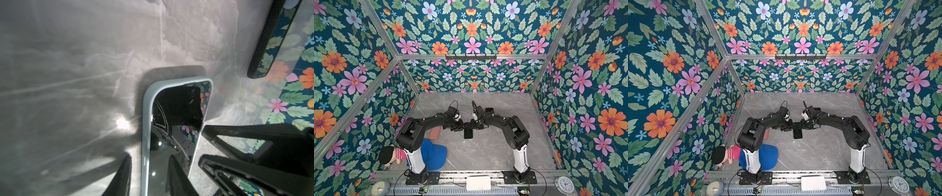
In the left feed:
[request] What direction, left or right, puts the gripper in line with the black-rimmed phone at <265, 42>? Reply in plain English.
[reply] Confirmed: right.
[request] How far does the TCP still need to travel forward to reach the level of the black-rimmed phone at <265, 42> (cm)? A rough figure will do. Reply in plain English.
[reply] About 11 centimeters along the axis.
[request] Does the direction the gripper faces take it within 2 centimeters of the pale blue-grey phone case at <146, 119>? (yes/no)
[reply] No.
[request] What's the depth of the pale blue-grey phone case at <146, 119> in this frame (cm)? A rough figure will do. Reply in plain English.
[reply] About 8 centimeters.
